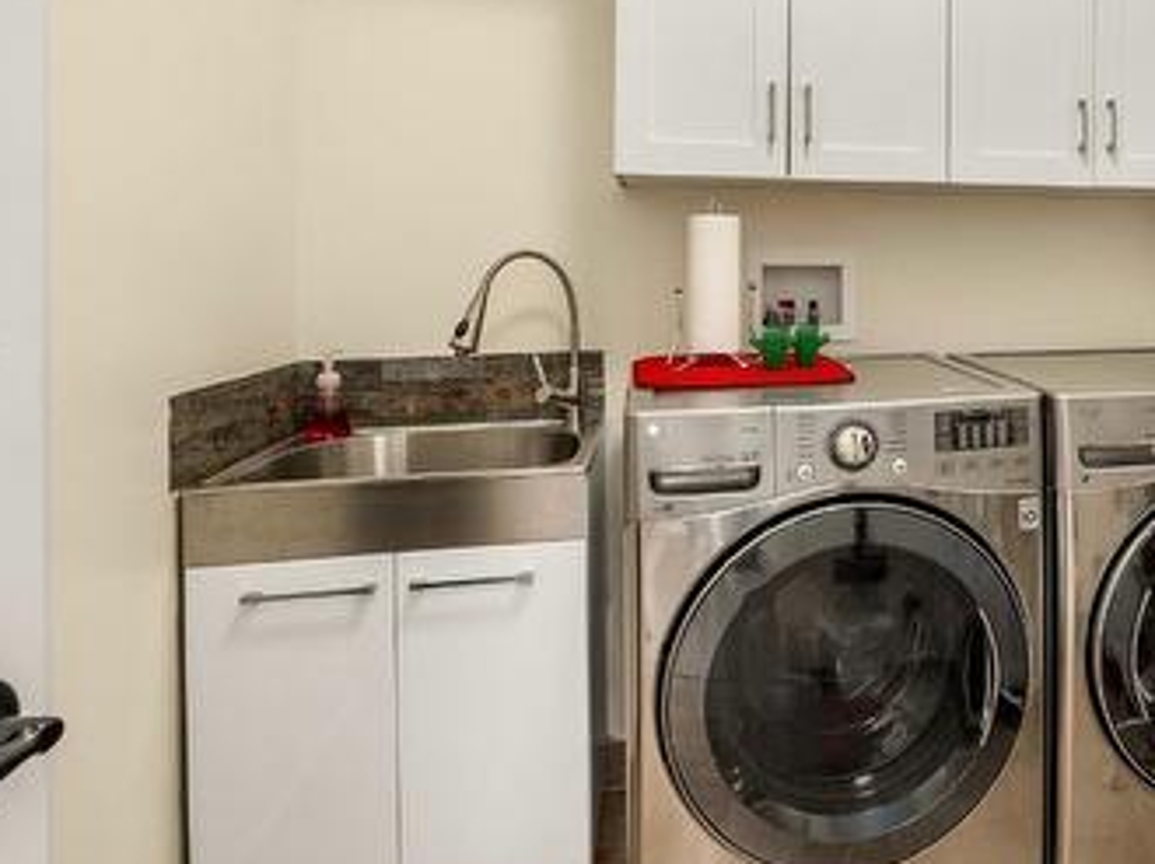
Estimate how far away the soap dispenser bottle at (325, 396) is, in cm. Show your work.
Edge pixels: (323, 360), (335, 439)
Physical size ≈ 18.4 cm
Size in pixels = √((335 - 323)² + (439 - 360)²) = 80 px
Focal length ≈ 780 px
Depth = focal length × physical size / size in pixels = 780 × 18.4 / 80 = 179.4 cm
